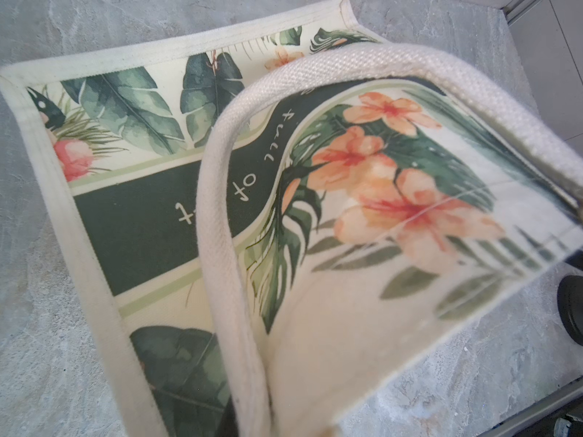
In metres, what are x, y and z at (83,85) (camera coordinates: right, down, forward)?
(-0.224, -0.134, 0.245)

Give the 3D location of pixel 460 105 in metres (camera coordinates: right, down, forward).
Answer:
(0.070, -0.044, 0.113)

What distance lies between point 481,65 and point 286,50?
0.44m

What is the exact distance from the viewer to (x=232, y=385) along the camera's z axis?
83 millimetres

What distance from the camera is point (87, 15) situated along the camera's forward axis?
0.26 m

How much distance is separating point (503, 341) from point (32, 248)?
619mm

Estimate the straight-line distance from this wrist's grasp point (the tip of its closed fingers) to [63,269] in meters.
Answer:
0.23

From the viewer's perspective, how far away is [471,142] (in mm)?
101

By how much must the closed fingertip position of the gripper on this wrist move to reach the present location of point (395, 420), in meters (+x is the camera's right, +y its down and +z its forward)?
(0.137, 0.179, 0.216)

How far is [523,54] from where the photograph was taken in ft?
2.08

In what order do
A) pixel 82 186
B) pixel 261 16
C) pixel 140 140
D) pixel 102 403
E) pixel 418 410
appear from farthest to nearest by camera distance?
pixel 261 16 > pixel 418 410 > pixel 140 140 > pixel 82 186 > pixel 102 403

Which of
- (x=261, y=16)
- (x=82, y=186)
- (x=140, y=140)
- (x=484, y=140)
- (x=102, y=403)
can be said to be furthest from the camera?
(x=261, y=16)

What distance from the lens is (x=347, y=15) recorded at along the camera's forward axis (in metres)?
0.43

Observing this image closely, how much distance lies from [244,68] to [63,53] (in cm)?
20.1

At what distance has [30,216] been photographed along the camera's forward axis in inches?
8.02

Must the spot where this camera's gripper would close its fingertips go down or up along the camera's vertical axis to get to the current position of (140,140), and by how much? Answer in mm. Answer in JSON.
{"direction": "up", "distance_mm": 134}

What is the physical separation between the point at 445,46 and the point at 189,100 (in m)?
0.51

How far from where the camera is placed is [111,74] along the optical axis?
0.26m

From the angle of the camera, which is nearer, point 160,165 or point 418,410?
point 160,165

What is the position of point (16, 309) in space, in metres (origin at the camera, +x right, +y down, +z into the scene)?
(-0.241, 0.074, 0.186)

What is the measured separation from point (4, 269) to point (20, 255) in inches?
0.60

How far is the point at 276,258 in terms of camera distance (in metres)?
0.11

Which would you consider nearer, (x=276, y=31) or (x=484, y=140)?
(x=484, y=140)

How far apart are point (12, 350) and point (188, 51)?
343 mm

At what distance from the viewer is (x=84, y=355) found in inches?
7.84

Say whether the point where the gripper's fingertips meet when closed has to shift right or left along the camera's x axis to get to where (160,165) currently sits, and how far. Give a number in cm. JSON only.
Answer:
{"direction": "left", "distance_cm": 13.1}

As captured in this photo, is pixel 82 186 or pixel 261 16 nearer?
pixel 82 186
